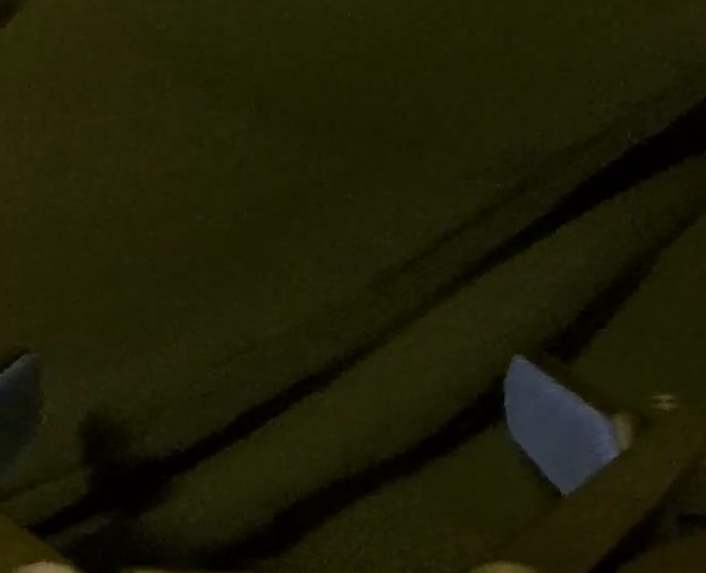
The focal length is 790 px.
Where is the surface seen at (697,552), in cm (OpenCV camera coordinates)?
(3.3, 2.6, 6.8)

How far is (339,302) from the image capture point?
0.534 feet

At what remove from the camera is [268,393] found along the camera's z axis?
16.0 centimetres

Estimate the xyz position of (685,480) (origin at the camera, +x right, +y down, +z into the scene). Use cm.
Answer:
(4.0, 2.4, 8.6)

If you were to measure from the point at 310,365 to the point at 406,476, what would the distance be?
0.03m

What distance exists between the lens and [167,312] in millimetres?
166

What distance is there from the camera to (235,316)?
0.16m

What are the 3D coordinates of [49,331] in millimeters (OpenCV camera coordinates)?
(-67, 11, 167)

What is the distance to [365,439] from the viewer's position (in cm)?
15.7

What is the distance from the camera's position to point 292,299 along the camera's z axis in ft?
0.53

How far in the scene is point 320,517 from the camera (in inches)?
6.23

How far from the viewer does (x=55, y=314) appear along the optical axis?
6.64 inches

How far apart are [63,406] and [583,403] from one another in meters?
0.11

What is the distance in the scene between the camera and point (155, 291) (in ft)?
0.55
